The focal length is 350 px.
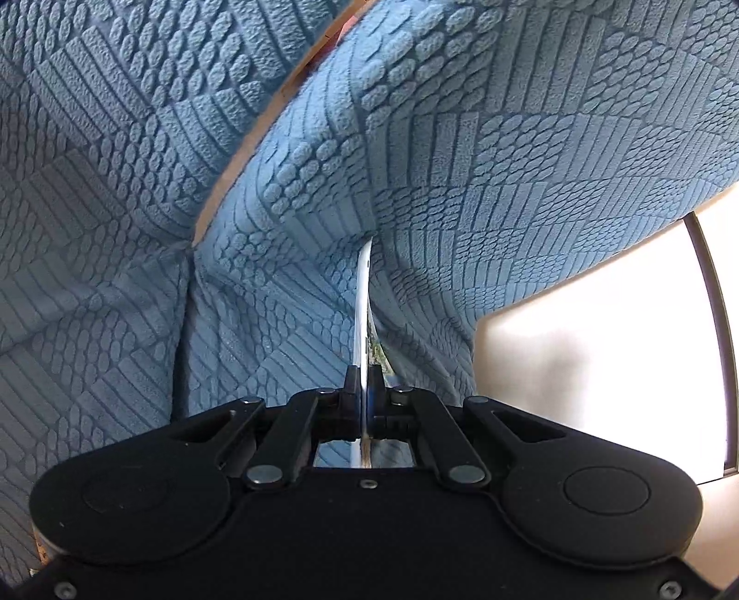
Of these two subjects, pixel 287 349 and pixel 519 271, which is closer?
pixel 287 349

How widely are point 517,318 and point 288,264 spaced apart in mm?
396

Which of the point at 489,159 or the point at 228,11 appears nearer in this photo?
the point at 228,11

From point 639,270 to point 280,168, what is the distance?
465 mm

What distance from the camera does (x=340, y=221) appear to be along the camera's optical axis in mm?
217

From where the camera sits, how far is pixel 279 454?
6.5 centimetres

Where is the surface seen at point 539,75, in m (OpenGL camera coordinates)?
(0.079, 0.099, -0.120)

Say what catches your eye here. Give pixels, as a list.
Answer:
- thin white booklet (361, 300)

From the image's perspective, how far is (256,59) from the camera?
0.383ft

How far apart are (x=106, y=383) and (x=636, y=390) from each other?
551 millimetres

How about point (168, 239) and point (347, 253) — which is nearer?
point (168, 239)

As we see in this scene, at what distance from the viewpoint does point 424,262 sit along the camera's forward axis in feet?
0.966

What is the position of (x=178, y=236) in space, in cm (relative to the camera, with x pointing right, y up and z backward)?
(-13.0, 3.8, -21.2)

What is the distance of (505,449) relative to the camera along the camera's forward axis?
0.220ft

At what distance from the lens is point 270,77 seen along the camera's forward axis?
0.127 meters

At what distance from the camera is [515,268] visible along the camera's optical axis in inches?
12.95

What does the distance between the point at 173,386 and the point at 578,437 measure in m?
0.236

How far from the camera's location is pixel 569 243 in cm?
28.6
